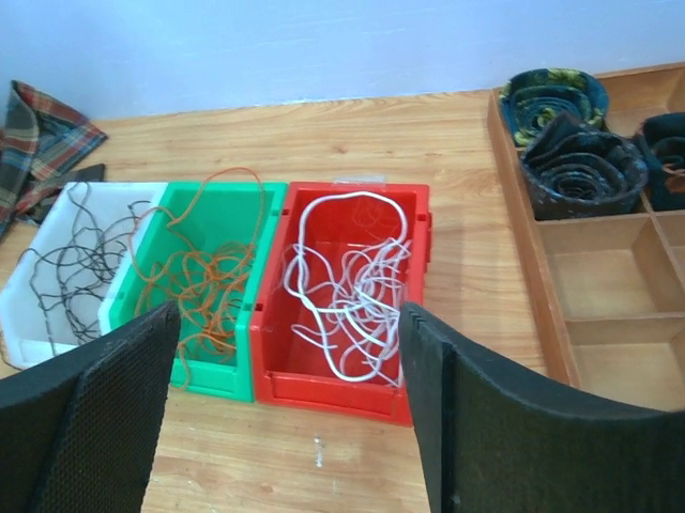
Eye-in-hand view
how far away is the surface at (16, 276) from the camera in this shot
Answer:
It's roughly 39.4cm from the lens.
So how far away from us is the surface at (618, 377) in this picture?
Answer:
Its depth is about 34.8cm.
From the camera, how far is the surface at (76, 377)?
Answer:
About 8.1cm.
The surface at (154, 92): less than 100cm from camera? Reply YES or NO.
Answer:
YES
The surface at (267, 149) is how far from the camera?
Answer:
Its depth is about 54.8cm.
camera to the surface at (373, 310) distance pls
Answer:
I'd say 38.3cm.
